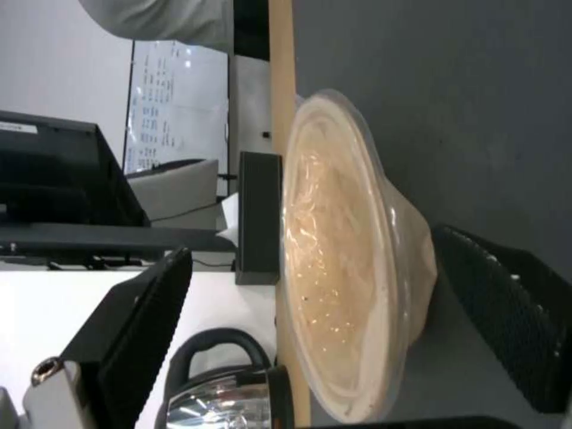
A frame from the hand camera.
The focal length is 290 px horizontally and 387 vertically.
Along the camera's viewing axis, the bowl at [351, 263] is 22.9 cm out.
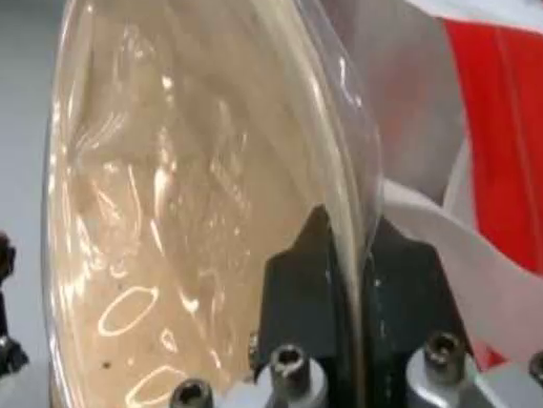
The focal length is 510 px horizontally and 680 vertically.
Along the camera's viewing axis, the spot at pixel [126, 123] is 21.0 cm out.
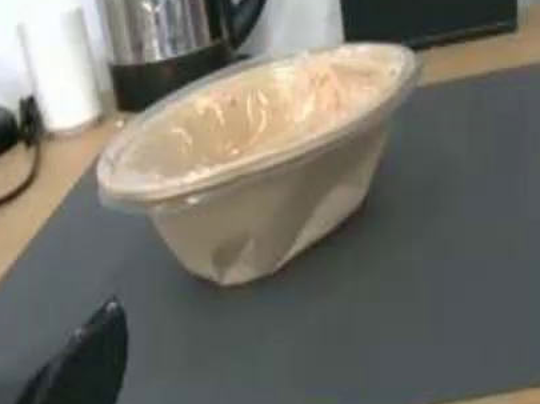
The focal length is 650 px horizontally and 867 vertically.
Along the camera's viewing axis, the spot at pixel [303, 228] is 37.2 cm out.
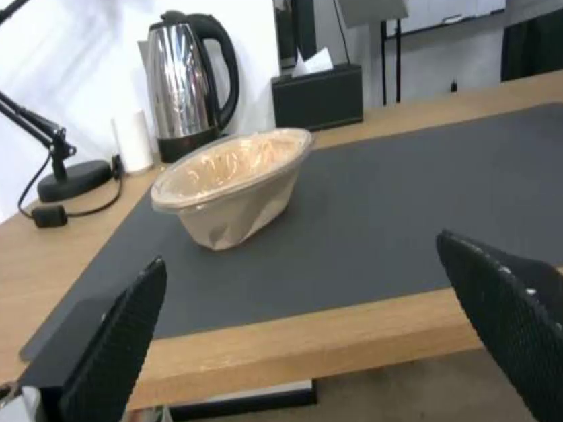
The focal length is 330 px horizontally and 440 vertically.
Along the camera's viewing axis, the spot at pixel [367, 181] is 45.9 cm out.
